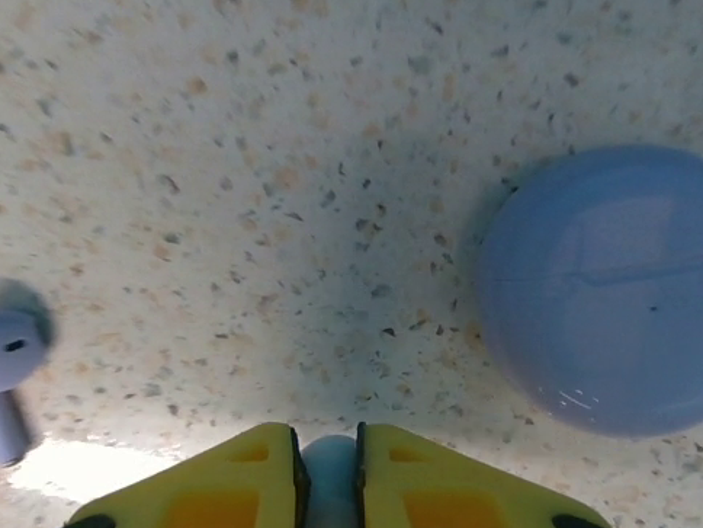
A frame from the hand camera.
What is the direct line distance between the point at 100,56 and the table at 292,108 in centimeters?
3.9 cm.
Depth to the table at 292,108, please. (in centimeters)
10.7 cm.
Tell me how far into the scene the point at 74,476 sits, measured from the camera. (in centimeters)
11.9 cm.
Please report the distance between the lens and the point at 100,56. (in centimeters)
10.6 cm.
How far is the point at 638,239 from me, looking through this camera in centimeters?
8.9 cm.
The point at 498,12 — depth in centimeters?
10.3 cm.
